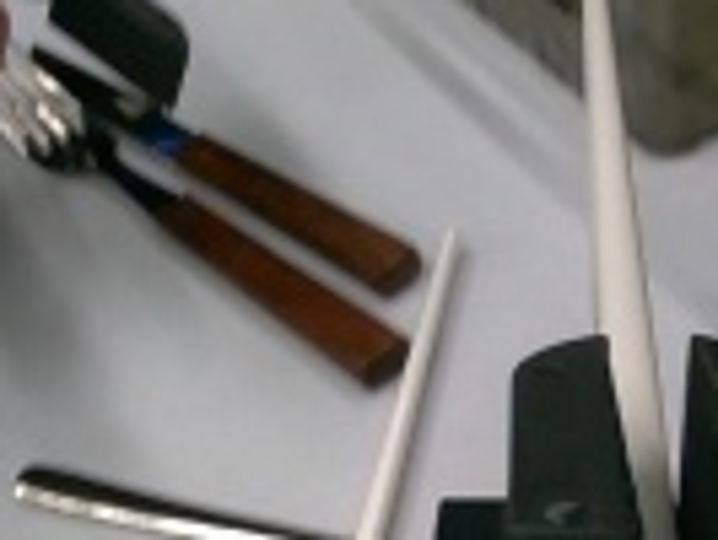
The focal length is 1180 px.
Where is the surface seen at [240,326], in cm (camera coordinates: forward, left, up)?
(31.7, 3.0, -1.5)

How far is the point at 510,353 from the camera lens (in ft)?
0.938

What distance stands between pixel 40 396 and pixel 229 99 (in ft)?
0.425

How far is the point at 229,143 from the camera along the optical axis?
0.383 metres

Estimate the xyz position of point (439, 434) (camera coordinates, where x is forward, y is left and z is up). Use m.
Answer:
(0.273, -0.019, -0.039)

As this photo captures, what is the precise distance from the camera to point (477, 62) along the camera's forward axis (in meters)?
0.385

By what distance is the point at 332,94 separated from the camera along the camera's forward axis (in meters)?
0.391

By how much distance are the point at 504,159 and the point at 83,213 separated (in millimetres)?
129

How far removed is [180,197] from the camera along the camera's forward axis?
13.83 inches

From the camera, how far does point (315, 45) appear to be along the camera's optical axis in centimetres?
41.4

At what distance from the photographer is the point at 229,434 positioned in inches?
11.39

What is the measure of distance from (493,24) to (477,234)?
10.3 cm

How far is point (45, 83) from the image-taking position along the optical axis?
41.2cm

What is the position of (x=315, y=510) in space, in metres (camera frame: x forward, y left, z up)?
(0.265, 0.009, -0.054)

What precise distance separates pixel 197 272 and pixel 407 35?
12.3 cm

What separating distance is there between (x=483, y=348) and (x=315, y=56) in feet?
0.516

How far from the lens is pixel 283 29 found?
427mm

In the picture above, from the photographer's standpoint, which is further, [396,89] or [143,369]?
[396,89]

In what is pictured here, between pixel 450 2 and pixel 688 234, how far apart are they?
0.152 meters
